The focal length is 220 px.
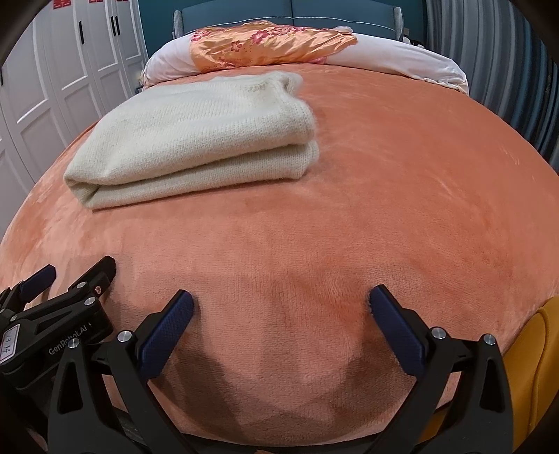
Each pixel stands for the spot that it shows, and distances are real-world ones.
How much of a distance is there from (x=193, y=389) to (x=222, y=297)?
0.055 m

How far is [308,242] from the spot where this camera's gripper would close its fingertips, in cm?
3.3

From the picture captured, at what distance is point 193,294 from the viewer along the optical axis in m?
0.115

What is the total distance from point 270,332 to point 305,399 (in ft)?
0.127

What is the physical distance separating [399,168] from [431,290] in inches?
4.83

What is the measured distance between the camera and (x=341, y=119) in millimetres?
256

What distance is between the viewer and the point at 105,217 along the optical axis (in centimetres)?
16.7

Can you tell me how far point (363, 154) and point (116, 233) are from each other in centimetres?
24.5

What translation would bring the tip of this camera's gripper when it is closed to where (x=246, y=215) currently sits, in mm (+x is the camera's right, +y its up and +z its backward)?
(-25, 47, -24)

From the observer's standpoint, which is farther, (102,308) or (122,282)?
(122,282)

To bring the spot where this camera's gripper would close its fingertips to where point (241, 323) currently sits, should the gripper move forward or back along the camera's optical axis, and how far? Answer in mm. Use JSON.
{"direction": "back", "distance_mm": 25}

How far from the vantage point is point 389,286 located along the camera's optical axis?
0.109m

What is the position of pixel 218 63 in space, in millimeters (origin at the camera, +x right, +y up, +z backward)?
(-284, 767, -750)

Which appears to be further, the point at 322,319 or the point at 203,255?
the point at 203,255

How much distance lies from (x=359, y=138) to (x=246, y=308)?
0.691 feet

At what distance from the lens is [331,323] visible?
10.1cm

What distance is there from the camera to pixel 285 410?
0.242 feet

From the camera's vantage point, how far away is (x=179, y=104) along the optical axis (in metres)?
0.181

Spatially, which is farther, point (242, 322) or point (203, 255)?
point (203, 255)

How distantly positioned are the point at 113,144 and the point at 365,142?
26.3 cm

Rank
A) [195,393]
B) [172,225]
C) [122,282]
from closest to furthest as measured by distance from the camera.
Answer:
[195,393]
[122,282]
[172,225]

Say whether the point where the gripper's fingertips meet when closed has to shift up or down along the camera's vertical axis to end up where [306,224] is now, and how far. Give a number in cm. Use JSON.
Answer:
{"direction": "up", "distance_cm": 4.0}

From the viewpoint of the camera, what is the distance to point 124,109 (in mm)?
166

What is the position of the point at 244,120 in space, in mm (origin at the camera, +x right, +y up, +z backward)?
(-28, 83, -148)

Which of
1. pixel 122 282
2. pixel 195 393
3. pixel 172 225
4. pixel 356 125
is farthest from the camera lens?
pixel 356 125

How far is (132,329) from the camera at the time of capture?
0.326ft

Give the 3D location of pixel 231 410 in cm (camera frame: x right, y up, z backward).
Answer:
(-2.3, -8.5, -7.4)
